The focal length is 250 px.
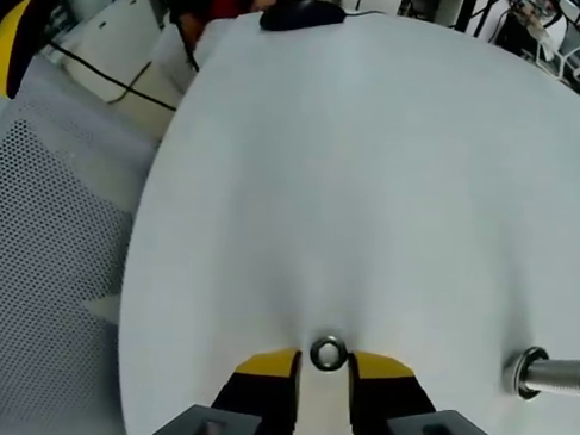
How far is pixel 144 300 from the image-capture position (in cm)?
13.5

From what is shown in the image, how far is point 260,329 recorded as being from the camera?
122mm

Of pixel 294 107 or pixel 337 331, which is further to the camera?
pixel 294 107

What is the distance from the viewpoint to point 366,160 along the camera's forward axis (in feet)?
0.52

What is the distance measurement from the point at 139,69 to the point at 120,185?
2.22 metres

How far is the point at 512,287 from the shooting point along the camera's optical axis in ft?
0.37

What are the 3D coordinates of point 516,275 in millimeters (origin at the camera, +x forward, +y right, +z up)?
(114, 149, -34)

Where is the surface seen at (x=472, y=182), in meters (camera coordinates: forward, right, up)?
(0.144, 0.127, 0.028)

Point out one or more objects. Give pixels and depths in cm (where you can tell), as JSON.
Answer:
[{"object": "mesh chair", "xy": [44, 252]}, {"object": "steel washer", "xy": [329, 354], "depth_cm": 11.3}, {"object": "upright bolt", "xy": [549, 374]}]

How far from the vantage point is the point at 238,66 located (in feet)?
0.72

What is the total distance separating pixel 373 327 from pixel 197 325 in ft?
0.32

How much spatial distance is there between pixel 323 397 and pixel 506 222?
16.6cm

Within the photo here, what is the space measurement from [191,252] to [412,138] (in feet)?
0.55

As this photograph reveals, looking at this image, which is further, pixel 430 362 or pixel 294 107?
pixel 294 107

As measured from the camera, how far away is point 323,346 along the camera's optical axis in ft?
0.38

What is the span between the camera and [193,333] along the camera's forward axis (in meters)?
0.12

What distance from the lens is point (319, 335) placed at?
0.12 meters
